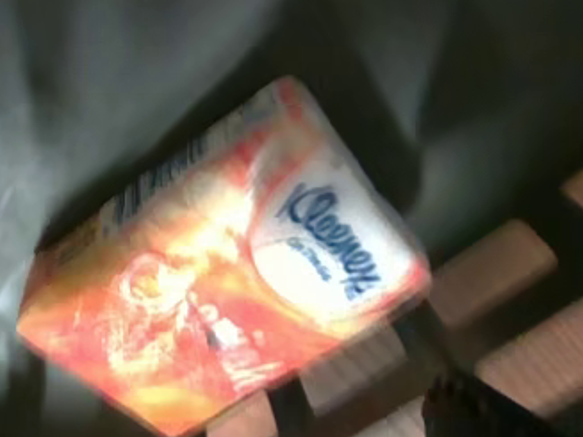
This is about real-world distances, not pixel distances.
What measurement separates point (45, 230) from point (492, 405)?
0.096 metres

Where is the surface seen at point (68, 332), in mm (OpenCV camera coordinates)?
(-45, 23, 113)

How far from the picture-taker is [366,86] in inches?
4.90

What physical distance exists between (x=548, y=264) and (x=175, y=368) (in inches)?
3.03

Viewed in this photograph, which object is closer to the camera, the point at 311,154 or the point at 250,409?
the point at 311,154

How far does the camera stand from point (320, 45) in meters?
0.117

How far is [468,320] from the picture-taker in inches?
4.92

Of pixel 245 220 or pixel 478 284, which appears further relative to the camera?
pixel 478 284

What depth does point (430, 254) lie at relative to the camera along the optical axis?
0.140m

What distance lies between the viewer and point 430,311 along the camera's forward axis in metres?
0.130

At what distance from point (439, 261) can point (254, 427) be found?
0.057 meters

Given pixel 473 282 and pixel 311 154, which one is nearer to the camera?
pixel 311 154

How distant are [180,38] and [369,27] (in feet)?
0.123

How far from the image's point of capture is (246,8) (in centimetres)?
11.0

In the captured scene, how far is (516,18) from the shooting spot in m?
0.123

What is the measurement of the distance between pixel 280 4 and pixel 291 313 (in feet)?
0.197

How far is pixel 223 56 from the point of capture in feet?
0.374

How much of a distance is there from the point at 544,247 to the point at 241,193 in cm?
6.2

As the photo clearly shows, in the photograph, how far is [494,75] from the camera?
5.08 inches

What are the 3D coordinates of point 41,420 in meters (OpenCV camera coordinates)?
(-0.069, 0.056, 0.153)

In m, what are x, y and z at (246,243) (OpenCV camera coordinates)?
(-0.009, 0.005, 0.109)
